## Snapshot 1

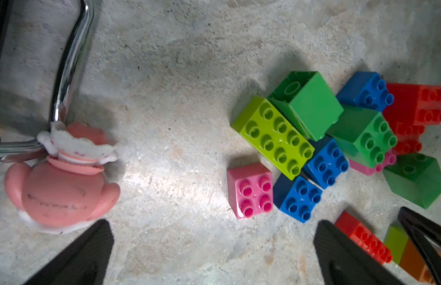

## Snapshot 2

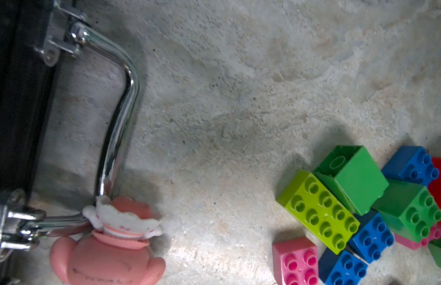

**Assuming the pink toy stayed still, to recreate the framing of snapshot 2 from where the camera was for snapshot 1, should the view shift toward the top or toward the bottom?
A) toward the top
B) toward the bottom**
A

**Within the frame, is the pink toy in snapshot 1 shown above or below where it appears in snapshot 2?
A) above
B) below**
A

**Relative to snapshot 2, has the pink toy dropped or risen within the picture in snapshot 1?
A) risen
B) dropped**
A

